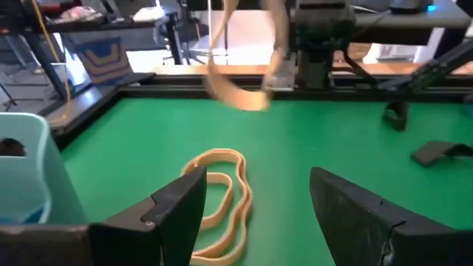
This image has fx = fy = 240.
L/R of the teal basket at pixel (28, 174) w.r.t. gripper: left
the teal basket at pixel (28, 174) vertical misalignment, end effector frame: 4.7 centimeters down
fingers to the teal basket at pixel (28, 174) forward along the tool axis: 8.5 centimeters
